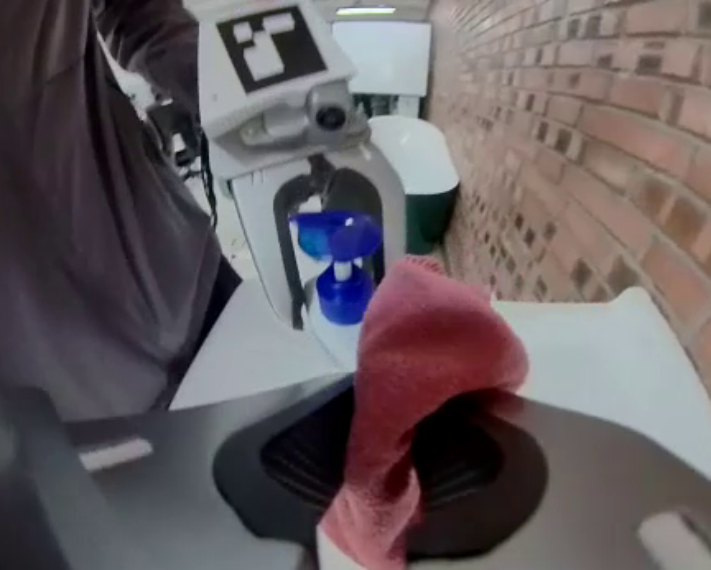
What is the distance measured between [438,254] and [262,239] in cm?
150.1

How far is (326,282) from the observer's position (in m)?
0.12

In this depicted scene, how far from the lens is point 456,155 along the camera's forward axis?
1.22 meters

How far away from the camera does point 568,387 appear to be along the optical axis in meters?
0.19

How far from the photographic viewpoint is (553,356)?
0.686 feet

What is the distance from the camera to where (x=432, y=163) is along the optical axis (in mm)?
1401

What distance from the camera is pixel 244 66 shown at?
0.09 metres

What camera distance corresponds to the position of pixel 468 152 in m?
1.01

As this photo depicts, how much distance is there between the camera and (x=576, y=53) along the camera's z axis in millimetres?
233

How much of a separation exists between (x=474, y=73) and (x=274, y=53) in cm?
128.8

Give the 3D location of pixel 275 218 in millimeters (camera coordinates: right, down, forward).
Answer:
(-44, -35, 129)

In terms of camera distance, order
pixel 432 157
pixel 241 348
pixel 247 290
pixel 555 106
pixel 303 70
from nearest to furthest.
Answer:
pixel 303 70 < pixel 241 348 < pixel 247 290 < pixel 555 106 < pixel 432 157

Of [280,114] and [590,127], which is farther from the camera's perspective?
[590,127]

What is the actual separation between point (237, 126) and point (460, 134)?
4.658ft

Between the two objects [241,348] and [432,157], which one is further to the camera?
[432,157]

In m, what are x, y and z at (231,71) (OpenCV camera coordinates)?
(-0.066, -0.103, 0.092)

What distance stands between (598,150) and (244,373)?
57.6 centimetres

